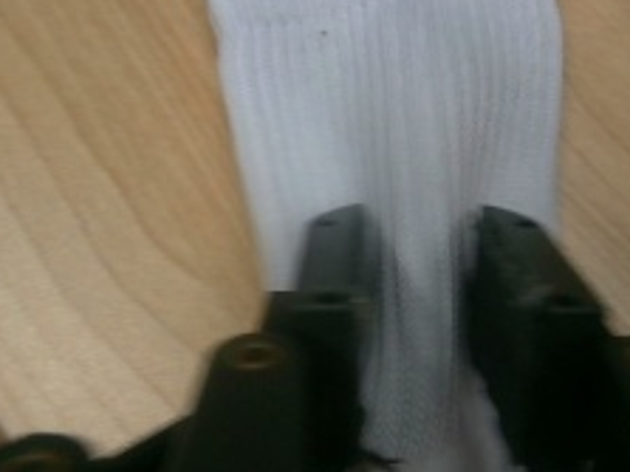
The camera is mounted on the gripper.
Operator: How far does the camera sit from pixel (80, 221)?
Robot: 121 mm
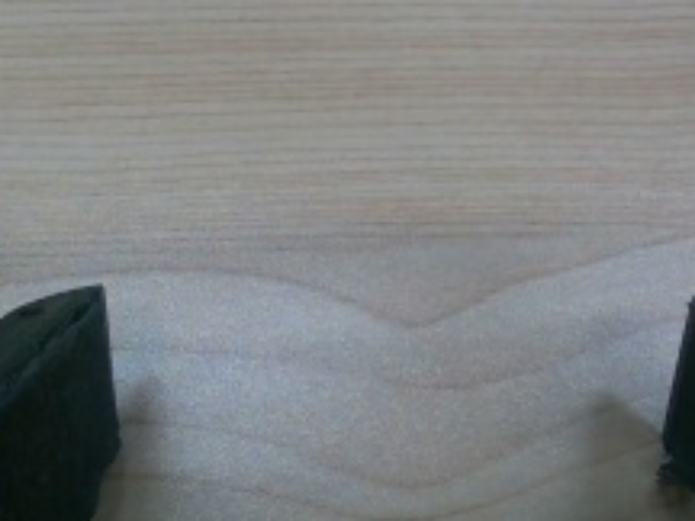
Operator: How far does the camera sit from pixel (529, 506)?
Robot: 110 mm
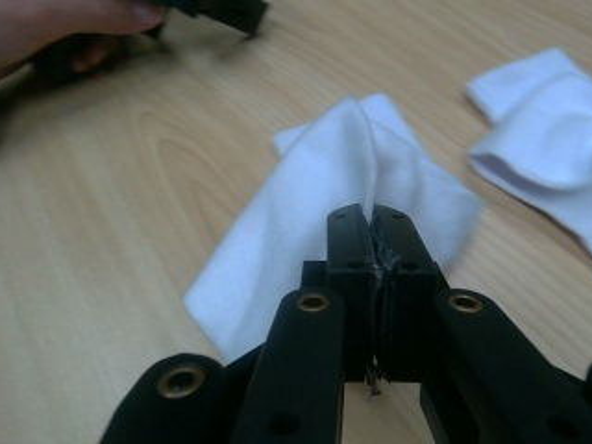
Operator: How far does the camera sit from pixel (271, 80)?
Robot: 260 mm
